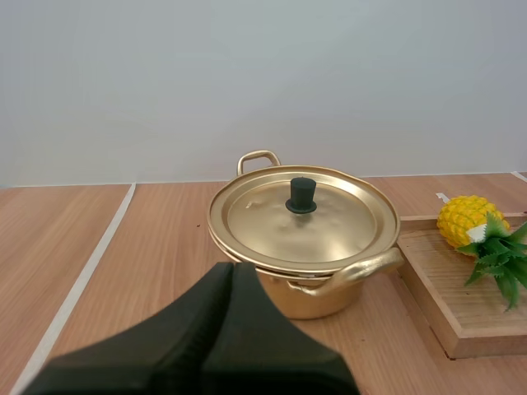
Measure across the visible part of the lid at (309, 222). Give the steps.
Real size ≈ 16.4 cm
Opposite edges: (215, 196), (391, 245)
Size in pixels = √((391 − 215)² + (245 − 196)²) = 183 px
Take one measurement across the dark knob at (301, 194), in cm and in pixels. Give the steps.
Real size ≈ 3.2 cm
Opposite edges: (301, 177), (301, 213)
Size in pixels = 213 − 177 = 36 px
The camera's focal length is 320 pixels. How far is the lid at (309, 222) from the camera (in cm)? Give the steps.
Depth = focal length × real size / size in pixels = 320 × 16.4 / 183 = 28.7 cm
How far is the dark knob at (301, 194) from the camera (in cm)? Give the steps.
Depth = focal length × real size / size in pixels = 320 × 3.2 / 36 = 28.4 cm
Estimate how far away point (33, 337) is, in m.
0.256
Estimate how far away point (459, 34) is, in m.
0.413
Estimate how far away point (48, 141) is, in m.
0.441
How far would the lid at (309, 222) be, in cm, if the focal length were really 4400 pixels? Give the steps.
Depth = focal length × real size / size in pixels = 4400 × 16.4 / 183 = 394.3 cm
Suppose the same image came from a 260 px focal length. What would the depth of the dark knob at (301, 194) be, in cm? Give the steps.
Depth = focal length × real size / size in pixels = 260 × 3.2 / 36 = 23.1 cm
